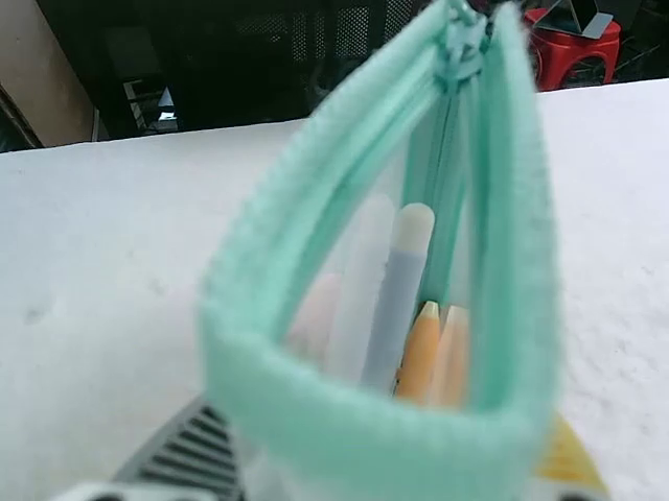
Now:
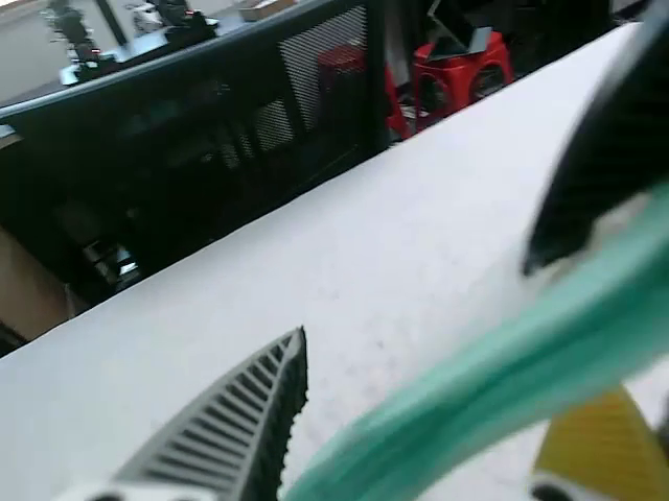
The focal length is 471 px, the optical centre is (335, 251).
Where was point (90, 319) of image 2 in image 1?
[114, 150]
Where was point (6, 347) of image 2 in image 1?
[21, 143]
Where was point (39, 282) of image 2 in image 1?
[68, 97]
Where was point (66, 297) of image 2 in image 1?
[94, 121]
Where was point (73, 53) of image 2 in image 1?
out of view
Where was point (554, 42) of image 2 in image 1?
[667, 61]
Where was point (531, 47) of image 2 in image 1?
[642, 56]
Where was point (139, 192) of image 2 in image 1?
[204, 39]
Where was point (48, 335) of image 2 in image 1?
[68, 148]
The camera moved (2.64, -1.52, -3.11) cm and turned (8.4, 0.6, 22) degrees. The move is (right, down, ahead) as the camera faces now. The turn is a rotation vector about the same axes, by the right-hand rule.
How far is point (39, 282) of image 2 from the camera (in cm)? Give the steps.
In image 1: (68, 97)
Lens distortion: small
With the camera's turn undone = (68, 97) rotated by (-8.4, -0.6, -22) degrees = (42, 277)
Parallax in y = 277 - 282 = -5 px, too small to triangulate
Depth by eye ≈ 121.6 cm
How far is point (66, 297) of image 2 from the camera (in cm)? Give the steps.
In image 1: (94, 121)
Lens distortion: small
With the camera's turn undone = (94, 121) rotated by (-8.4, -0.6, -22) degrees = (73, 289)
Parallax in y = 289 - 297 = -8 px, too small to triangulate
Depth by eye ≈ 131.7 cm
